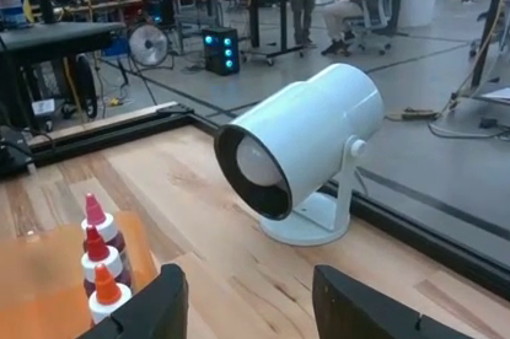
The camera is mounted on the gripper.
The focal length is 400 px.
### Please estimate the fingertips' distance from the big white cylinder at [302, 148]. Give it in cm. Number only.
26.7

